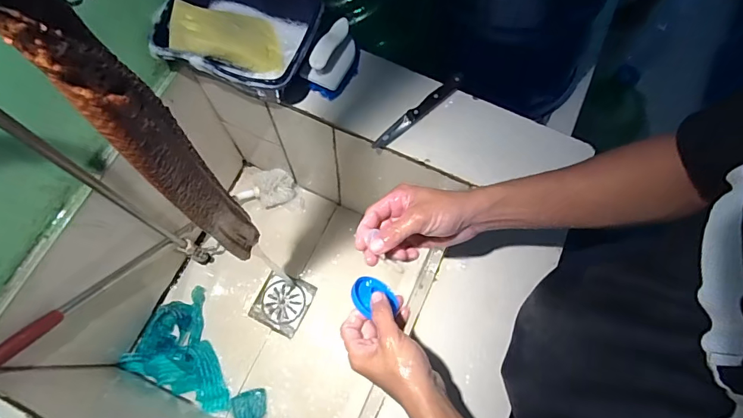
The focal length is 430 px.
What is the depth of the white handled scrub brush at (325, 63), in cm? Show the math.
Opposite edges: (348, 21), (304, 79)
Real size parallel to the image plane ~ 10.5 cm
Size in the image = sqrt((348 - 304)**2 + (79 - 21)**2) = 73 px
Distance = focal length * real size / size in the image = 430 * 10.5 / 73 = 61.8 cm
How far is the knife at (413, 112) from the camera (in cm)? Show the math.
Opposite edges: (372, 148), (462, 76)
Real size parallel to the image plane ~ 16.6 cm
Size in the image = sqrt((462 - 372)**2 + (148 - 76)**2) = 115 px
Distance = focal length * real size / size in the image = 430 * 16.6 / 115 = 62.1 cm
